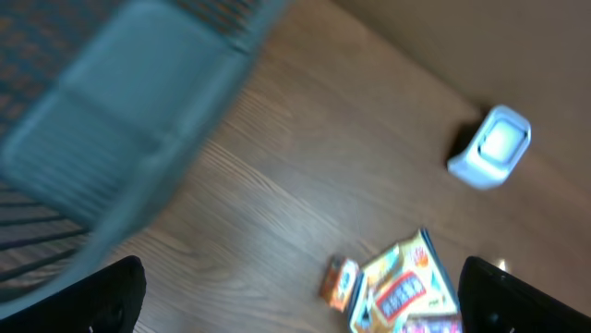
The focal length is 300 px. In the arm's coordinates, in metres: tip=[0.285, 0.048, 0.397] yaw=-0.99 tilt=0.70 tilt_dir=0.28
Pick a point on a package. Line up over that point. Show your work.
Package: at (404, 288)
Spot straight below the gripper: (234, 239)
Error right in the picture ≈ 0.266 m
Error up in the picture ≈ -0.074 m
Picture right, in the arm's axes = (cos(yaw), sin(yaw)) = (cos(-0.99), sin(-0.99)) = (0.549, -0.836)
Picture up, in the arm's axes = (-sin(yaw), cos(yaw)) = (0.836, 0.549)
Move = error right × picture right + error up × picture up = 0.266 × (0.549, -0.836) + (-0.074) × (0.836, 0.549) = (0.084, -0.263) m
New position = tip + move = (0.285, 0.048) + (0.084, -0.263) = (0.369, -0.215) m
Length of the move = √(0.084² + (-0.263)²) = 0.276 m
Already lined up (within 0.02 m)? 0.276 ≥ 0.02, so no
